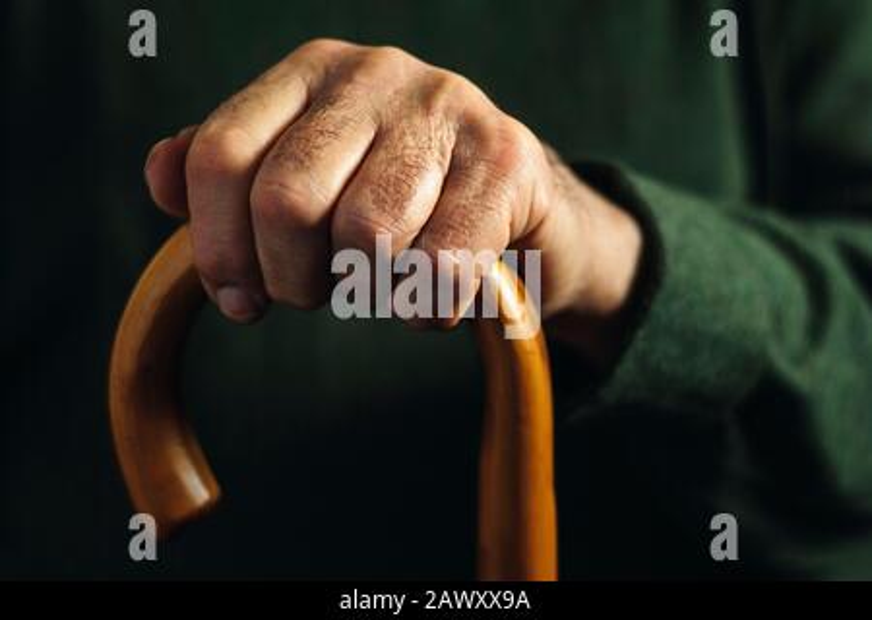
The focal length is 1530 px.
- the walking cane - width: 12.5 cm
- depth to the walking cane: 43.6 cm
